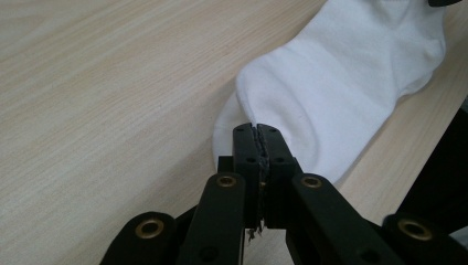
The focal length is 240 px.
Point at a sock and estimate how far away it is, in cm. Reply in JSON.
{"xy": [320, 89], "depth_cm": 15.4}
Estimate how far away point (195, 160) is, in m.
0.131
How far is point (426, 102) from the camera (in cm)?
18.2
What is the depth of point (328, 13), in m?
0.171
